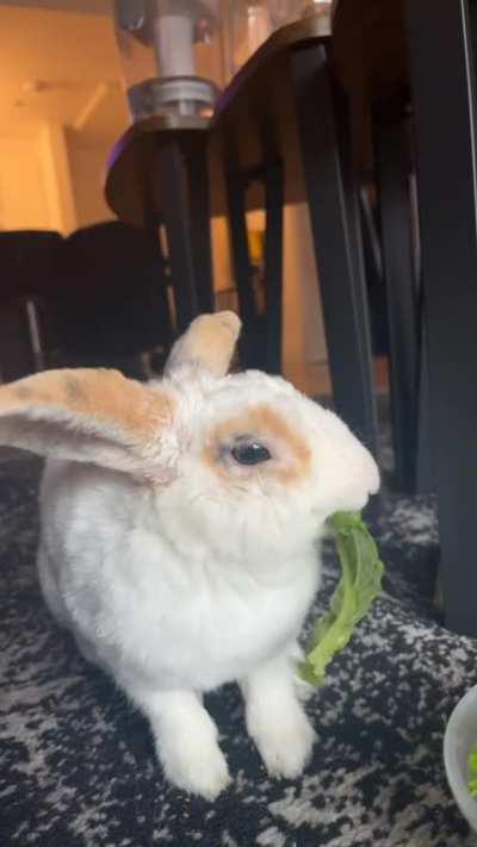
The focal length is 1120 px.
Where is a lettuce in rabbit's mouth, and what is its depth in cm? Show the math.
Location: (345, 593)
Endpoints: (318, 684), (360, 515)
Span in pixels = sqrt((360 - 318)^2 + (684 - 515)^2) = 174 px
Actual span: about 9.0 cm
Distance = focal length * actual span / span in pixels = 1120 * 9.0 / 174 = 57.9 cm
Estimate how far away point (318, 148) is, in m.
0.74
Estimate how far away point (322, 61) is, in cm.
70.7
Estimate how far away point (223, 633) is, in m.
0.56
